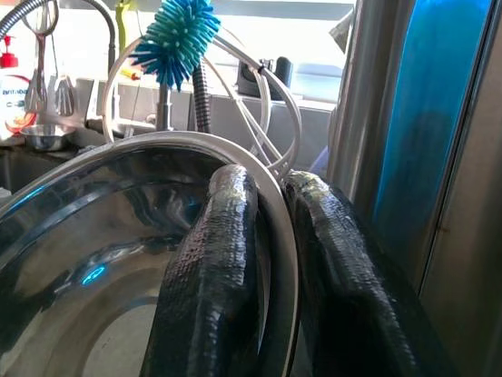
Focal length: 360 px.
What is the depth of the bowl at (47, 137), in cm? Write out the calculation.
Real size ≈ 7.0 cm
Edge pixels: (24, 137), (67, 137)
Size in pixels = 67 - 24 = 43 px
Distance = focal length · real size / size in pixels = 360 · 7.0 / 43 = 58.6 cm
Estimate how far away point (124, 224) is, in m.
0.166
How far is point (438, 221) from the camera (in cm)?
15.3
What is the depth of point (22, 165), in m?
0.634
